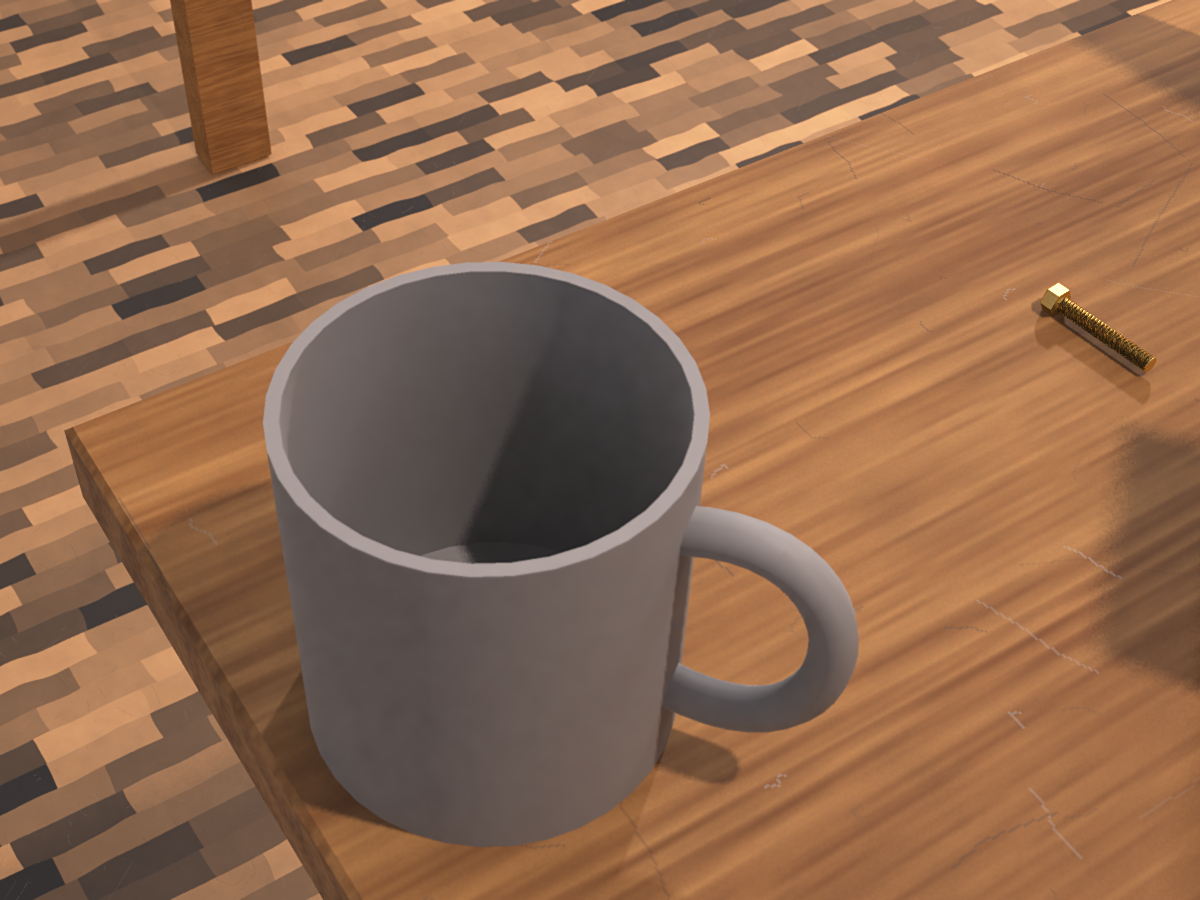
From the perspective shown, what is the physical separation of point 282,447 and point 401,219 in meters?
1.476

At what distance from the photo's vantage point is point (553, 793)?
0.345m

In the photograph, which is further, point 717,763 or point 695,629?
point 695,629

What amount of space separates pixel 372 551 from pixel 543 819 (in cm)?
8.8

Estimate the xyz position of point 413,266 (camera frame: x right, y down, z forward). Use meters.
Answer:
(-0.191, -0.188, 1.707)

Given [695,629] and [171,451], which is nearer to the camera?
[695,629]

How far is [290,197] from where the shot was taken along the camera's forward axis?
5.833 ft

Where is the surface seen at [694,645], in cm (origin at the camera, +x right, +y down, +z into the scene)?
(2.2, 4.6, 39.5)

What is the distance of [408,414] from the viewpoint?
1.215 ft

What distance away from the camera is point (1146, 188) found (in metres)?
0.525

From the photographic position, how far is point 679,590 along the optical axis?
33.2 centimetres

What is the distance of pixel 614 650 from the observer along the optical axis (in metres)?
0.320

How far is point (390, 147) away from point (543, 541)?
4.913ft

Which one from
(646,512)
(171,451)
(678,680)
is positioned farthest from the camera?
(171,451)

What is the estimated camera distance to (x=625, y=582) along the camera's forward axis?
306mm

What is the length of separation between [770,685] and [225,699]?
12.7 cm

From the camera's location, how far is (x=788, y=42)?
2.019 m
